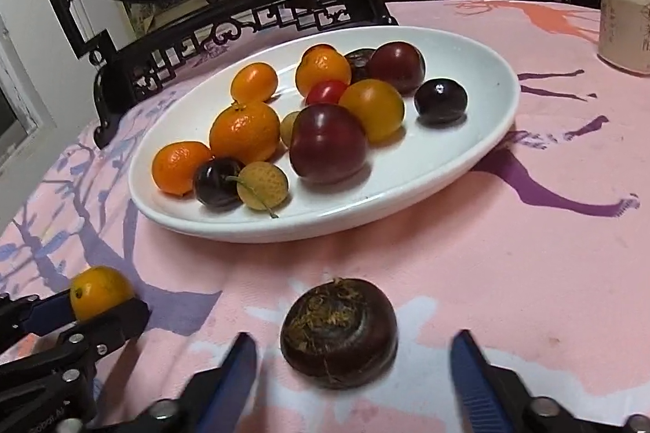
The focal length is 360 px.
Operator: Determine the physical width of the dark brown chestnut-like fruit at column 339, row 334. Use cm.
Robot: approx. 4.0 centimeters
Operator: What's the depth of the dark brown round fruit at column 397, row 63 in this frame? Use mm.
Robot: approx. 213 millimeters
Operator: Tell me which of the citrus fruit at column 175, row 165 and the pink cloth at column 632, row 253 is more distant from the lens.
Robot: the citrus fruit
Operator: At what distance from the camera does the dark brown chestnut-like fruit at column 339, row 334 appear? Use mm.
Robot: approx. 111 millimeters
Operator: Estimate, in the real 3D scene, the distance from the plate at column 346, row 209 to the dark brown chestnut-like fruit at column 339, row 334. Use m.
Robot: approx. 0.043 meters
